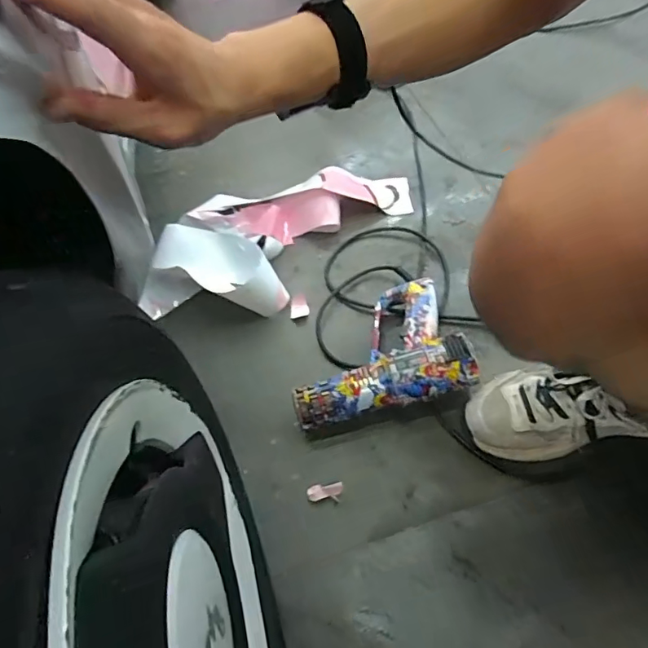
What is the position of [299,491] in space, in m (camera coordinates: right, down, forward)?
(-0.029, 0.197, 0.585)

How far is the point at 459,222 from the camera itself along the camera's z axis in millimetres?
805

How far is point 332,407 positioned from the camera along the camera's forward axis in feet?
1.96

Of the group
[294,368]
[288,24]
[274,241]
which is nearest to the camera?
[288,24]

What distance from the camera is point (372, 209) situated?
81.8 centimetres

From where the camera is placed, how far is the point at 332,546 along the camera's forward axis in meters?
0.55

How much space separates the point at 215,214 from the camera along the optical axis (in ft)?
2.72

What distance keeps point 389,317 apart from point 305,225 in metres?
0.22

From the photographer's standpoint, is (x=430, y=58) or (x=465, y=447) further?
(x=465, y=447)

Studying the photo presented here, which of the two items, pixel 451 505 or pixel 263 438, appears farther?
pixel 263 438

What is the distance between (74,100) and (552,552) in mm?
574

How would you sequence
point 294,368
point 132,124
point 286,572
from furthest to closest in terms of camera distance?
point 294,368
point 286,572
point 132,124

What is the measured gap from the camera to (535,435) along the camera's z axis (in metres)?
0.54

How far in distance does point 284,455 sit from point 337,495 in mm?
84

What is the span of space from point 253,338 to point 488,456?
1.168 ft

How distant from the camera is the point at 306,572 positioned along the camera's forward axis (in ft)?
1.74

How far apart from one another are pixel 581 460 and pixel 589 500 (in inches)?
1.65

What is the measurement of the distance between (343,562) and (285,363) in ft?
0.87

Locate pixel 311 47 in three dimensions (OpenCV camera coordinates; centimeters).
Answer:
(-0.8, -18.9, 33.3)

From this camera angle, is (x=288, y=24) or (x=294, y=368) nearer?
(x=288, y=24)

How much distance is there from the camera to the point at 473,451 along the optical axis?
581 millimetres

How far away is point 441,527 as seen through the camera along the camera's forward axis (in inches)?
21.44

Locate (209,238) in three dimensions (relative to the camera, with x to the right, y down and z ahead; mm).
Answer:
(-185, -138, 796)
